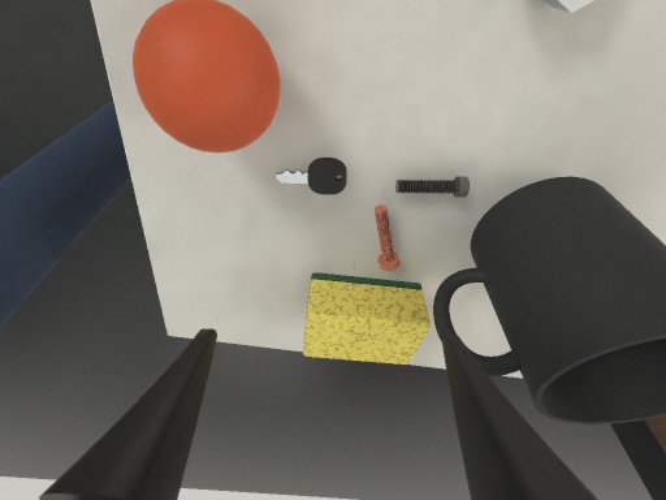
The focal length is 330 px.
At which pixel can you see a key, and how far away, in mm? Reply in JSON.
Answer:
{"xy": [319, 176], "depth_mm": 198}

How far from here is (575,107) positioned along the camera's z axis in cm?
17.2

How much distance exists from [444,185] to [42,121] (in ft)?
3.794

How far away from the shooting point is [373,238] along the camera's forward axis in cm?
23.5

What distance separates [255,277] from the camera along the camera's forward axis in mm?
264

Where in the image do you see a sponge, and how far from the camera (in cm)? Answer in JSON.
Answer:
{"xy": [364, 319], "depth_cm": 23.2}

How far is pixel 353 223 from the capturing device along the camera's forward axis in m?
0.226

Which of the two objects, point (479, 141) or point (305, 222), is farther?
point (305, 222)

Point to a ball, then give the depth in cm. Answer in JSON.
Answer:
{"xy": [206, 74], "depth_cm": 11.4}

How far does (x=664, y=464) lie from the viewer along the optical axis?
58.64 inches

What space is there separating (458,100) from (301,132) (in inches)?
3.28

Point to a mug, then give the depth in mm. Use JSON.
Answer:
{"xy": [571, 301], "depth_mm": 149}

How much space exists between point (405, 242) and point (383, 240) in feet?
0.078

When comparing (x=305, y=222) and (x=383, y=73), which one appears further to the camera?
(x=305, y=222)

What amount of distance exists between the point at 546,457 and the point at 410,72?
15.9cm

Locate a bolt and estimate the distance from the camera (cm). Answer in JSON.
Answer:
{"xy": [435, 185], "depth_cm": 19.5}

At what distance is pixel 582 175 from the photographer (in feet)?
0.652

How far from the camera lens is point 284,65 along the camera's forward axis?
0.528ft

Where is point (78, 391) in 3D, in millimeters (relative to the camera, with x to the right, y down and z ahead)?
(-1547, 859, 2038)

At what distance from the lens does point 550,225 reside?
0.177m

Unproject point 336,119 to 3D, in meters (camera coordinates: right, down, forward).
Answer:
(0.002, -0.070, 0.178)

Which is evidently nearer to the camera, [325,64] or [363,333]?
[325,64]
